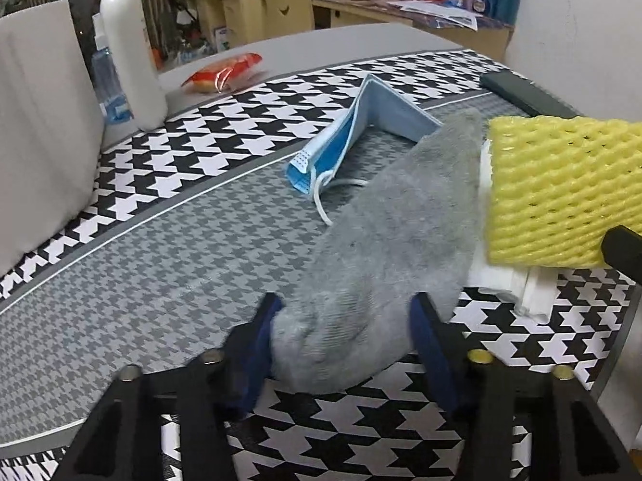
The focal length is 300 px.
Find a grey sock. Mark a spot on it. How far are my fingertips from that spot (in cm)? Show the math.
Where the fingertips would meet: pixel (344, 299), depth ≈ 13.1 cm
Grey sock: pixel (405, 237), depth ≈ 12.0 cm
Ahead = object depth − fingertip depth = 12.0 − 13.1 = -1.1 cm
Right of the fingertips ≈ 2.5 cm
Down from the fingertips ≈ -2.8 cm
Total distance = √(ahead² + right² + down²) = √((-1.1)² + 2.5² + (-2.8)²) = 3.9 cm
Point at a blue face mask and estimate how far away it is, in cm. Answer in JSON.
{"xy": [379, 105], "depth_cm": 19.3}
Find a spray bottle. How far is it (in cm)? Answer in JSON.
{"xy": [144, 107], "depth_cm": 20.4}
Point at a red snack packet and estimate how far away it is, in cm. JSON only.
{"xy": [218, 77], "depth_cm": 24.9}
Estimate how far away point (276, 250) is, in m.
0.148
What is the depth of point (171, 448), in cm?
8.0
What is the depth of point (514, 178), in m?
0.100
